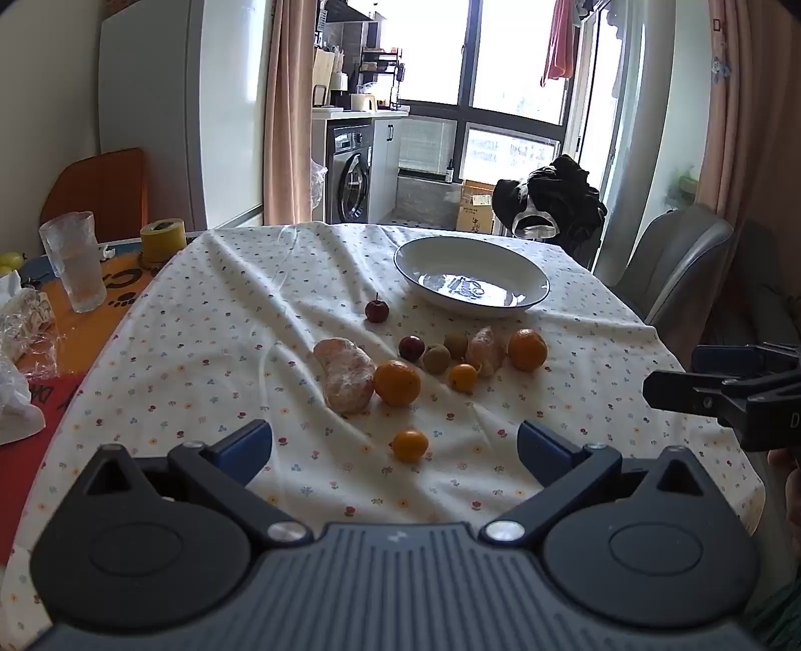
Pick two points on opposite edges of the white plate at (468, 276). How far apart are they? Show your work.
Physical span ≈ 19.9 cm
Edges: (395, 254), (542, 299)
Span in pixels = √((542 - 395)² + (299 - 254)²) = 154 px
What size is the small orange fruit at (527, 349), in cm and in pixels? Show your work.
Physical span ≈ 3.9 cm
Edges: (509, 358), (544, 341)
Span in pixels = √((544 - 509)² + (358 - 341)²) = 39 px
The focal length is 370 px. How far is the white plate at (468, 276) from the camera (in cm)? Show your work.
Distance from the camera = focal length · physical span / span in pixels = 370 · 19.9 / 154 = 47.8 cm
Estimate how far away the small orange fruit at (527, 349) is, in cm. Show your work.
Distance from the camera = focal length · physical span / span in pixels = 370 · 3.9 / 39 = 37.0 cm
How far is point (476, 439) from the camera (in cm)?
28.3
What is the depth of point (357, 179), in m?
2.003
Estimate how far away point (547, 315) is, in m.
0.457
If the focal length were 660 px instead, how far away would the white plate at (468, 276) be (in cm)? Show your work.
Distance from the camera = focal length · physical span / span in pixels = 660 · 19.9 / 154 = 85.3 cm
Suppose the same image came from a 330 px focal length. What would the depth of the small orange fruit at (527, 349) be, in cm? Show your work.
Distance from the camera = focal length · physical span / span in pixels = 330 · 3.9 / 39 = 33.0 cm
